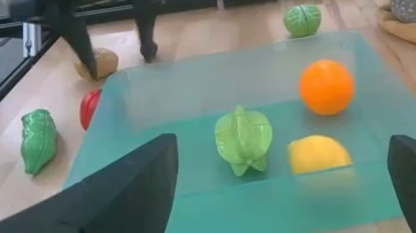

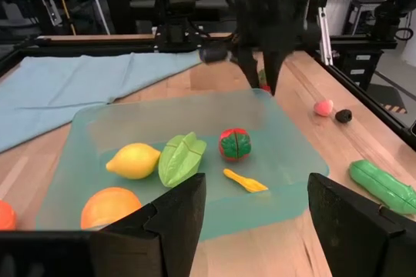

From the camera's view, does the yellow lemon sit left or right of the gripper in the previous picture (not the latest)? right
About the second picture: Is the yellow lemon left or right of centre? left
